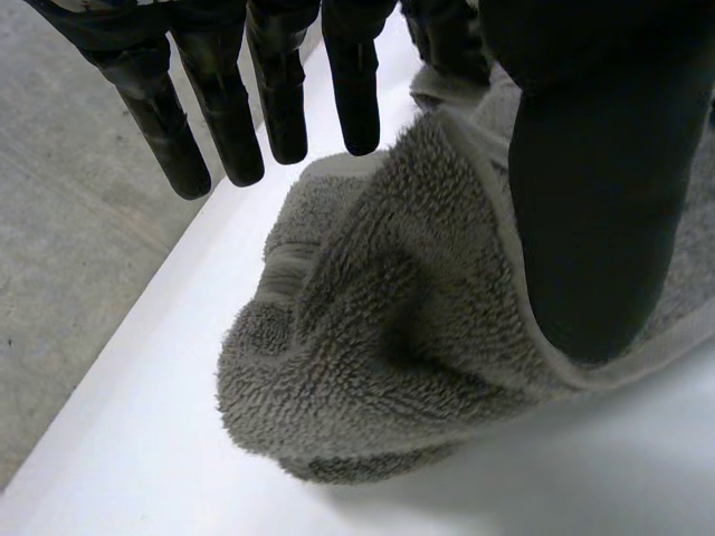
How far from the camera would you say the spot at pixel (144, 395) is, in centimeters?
43.3 centimetres
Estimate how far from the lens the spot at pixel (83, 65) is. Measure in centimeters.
60.5 centimetres
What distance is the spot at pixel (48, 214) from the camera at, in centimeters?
58.2 centimetres
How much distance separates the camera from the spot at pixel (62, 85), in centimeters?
58.9 centimetres
